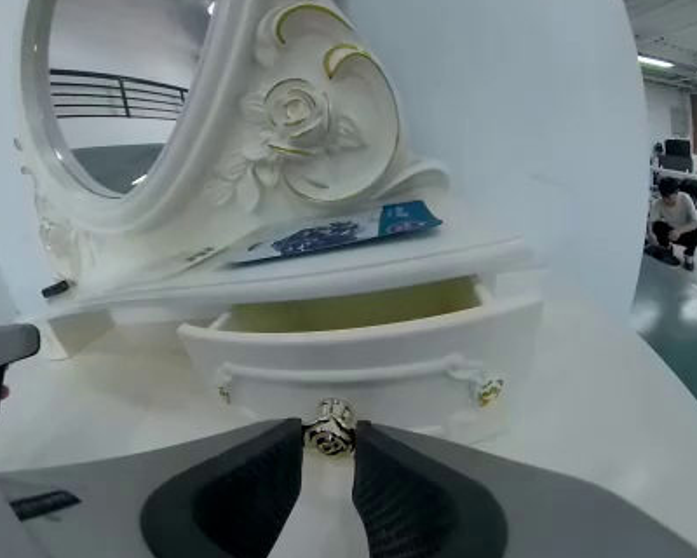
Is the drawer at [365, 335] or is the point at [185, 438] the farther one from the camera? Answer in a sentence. The point at [185, 438] is more distant.
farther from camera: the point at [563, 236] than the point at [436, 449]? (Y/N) Y
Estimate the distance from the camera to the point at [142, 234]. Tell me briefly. 27.9 cm, roughly.
